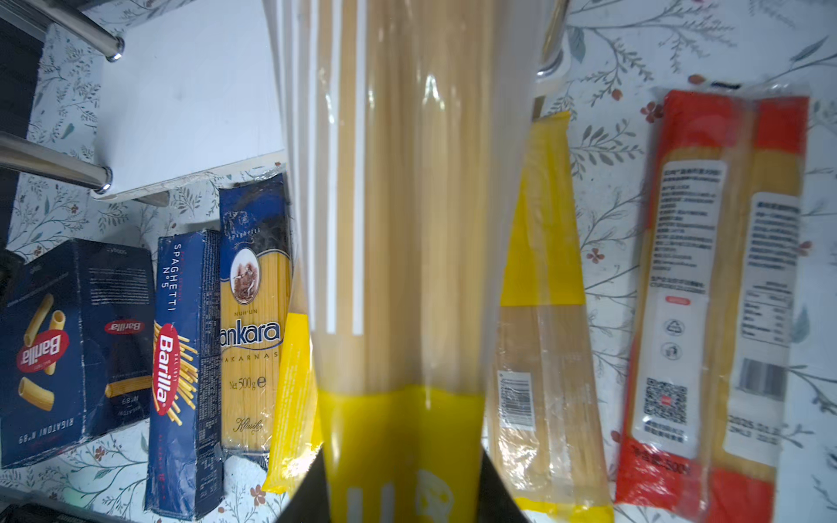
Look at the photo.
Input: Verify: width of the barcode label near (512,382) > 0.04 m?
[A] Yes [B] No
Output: [B]
